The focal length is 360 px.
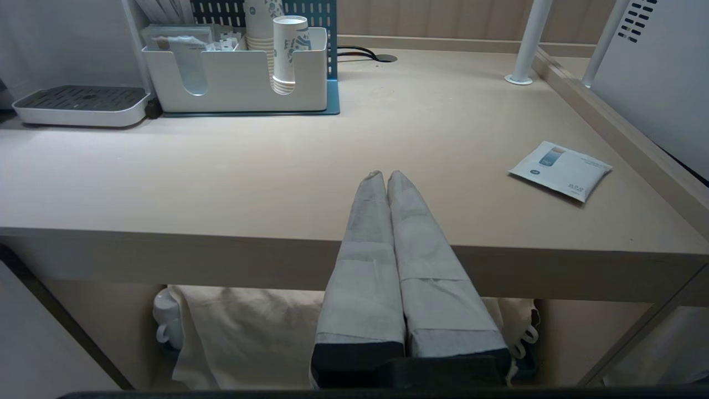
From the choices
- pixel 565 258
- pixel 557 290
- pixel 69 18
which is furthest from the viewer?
pixel 69 18

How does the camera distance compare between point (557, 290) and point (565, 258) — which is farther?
point (557, 290)

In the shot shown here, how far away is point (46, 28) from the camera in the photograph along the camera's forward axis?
22.30 inches

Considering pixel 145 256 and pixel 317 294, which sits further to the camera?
pixel 317 294

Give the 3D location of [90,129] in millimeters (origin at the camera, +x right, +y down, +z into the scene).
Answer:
(-416, -120, 568)

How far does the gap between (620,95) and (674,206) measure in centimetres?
26.0

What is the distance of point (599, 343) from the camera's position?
570 millimetres

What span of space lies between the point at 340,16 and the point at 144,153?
0.600 meters

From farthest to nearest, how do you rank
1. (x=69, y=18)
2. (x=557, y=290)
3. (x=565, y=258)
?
1. (x=69, y=18)
2. (x=557, y=290)
3. (x=565, y=258)

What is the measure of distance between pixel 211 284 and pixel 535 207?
1.358 ft

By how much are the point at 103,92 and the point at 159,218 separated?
13.70 inches

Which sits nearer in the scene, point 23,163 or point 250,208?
point 250,208

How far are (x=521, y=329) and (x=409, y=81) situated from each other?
54.8 cm

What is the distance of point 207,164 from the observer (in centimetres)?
49.6

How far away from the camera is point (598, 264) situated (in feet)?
1.320

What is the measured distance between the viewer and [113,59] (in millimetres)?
597

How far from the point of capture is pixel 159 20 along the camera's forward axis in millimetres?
566

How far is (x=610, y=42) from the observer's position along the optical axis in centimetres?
65.6

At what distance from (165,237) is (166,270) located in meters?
0.064

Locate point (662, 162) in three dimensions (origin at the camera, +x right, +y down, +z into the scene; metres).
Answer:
(0.416, -0.058, 0.482)

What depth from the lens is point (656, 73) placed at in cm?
54.3

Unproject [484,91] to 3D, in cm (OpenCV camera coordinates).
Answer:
(26.2, -22.9, 72.1)

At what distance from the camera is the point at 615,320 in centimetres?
53.3
